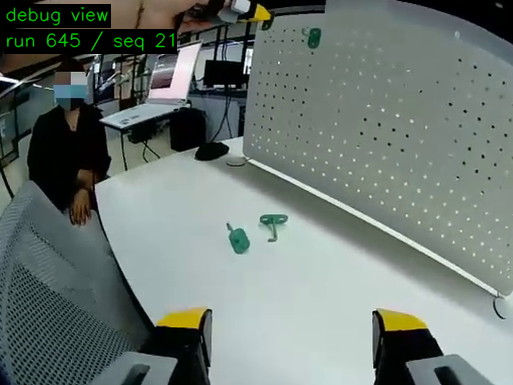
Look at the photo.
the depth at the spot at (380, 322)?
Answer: Roughly 72mm.
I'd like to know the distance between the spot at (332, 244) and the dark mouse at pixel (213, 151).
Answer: Roughly 408mm.
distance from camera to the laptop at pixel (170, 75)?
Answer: Roughly 701mm.
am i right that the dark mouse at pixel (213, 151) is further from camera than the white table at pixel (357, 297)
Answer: Yes.
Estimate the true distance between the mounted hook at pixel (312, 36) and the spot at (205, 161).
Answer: Roughly 393mm.
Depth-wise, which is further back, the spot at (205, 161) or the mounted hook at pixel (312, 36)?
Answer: The spot at (205, 161).
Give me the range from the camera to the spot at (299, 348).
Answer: Roughly 169mm.
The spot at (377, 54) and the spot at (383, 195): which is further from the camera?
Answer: The spot at (383, 195).
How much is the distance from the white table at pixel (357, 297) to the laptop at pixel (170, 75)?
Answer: Roughly 897mm.
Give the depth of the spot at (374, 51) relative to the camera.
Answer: Roughly 252mm.
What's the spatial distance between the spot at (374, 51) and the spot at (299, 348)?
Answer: Roughly 426mm.
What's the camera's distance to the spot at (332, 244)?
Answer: Roughly 308mm.
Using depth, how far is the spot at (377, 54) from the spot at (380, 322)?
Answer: Roughly 362mm.
